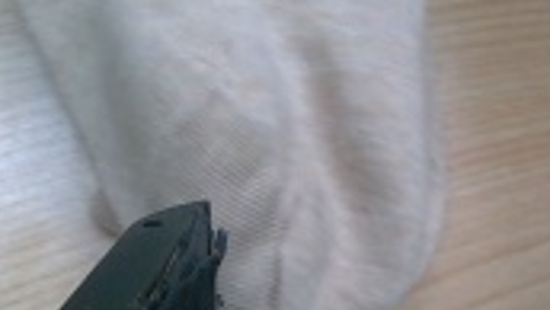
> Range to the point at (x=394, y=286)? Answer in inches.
5.0 in
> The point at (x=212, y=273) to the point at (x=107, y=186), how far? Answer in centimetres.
4.4 cm
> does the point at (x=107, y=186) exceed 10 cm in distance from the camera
Yes
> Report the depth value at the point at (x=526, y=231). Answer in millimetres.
161 mm
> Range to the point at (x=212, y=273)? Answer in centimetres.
10.2 cm
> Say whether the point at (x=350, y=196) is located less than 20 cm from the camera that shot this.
Yes
